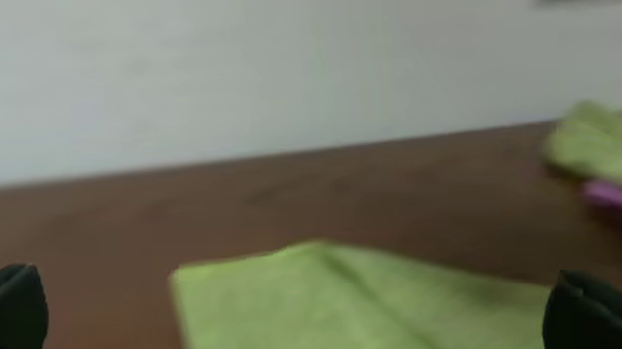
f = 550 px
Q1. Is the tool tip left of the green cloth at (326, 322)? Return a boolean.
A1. True

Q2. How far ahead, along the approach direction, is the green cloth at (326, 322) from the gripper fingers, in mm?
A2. It's 223 mm.

